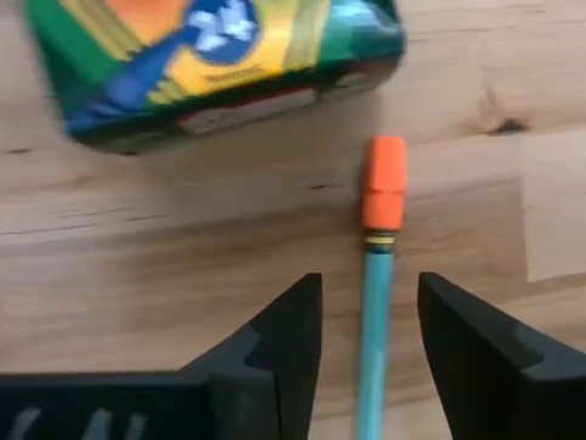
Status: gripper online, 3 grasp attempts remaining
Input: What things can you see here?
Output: I can see a green and yellow box, a teal stick-like object with an orange end, a wooden surface and a black gripper.
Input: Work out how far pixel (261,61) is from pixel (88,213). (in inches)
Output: around 2.7 inches
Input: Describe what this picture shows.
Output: A black two-fingered gripper reaches in from the bottom of the view over a wooden surface. Between its fingers lies a thin teal stick-like object with an orange end. A green and yellow box with the number 24 on it is near the top left.
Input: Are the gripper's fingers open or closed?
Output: Open
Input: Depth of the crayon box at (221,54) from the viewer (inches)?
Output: around 3.3 inches
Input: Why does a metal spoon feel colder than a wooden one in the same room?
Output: Metal conducts heat away from your hand faster than wood does.
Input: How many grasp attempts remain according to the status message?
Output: There are 3 grasp attempts remaining.
